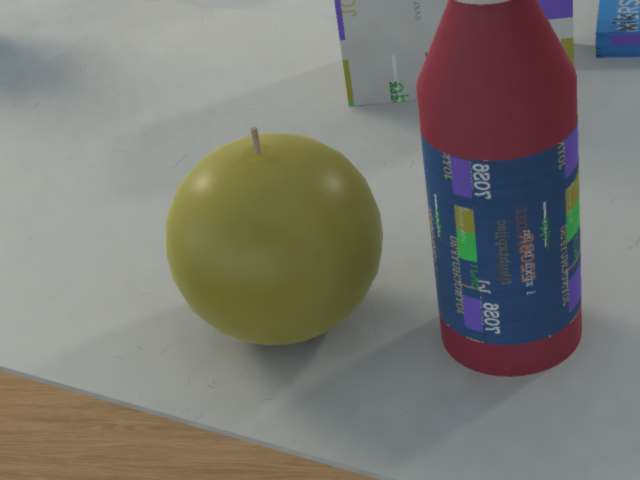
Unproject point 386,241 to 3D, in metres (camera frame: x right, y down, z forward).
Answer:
(0.029, 0.001, 0.535)

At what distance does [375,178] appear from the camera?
22.80 inches

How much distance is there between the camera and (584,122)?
0.595 meters

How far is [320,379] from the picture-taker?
0.466 metres

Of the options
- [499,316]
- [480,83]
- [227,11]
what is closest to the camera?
[480,83]

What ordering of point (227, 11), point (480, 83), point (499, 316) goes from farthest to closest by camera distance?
point (227, 11) → point (499, 316) → point (480, 83)

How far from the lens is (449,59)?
397mm

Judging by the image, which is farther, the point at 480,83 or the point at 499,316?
the point at 499,316

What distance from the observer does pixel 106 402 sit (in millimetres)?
1807

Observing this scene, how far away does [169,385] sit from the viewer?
1.560 feet

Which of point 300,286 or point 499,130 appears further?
point 300,286

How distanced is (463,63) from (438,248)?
0.076 metres

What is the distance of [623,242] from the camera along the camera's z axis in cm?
51.2

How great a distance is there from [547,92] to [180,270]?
151mm

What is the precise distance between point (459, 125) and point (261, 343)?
0.123 m

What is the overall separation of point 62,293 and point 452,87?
21.9 cm

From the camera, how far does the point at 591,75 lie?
2.077ft

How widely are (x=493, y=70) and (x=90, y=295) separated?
222 millimetres

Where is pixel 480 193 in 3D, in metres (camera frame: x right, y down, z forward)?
(0.053, -0.015, 0.411)

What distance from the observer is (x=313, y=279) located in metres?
0.444

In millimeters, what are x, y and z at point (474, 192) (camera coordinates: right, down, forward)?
(51, -16, 411)

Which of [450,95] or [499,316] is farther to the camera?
[499,316]

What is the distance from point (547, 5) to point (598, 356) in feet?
0.701
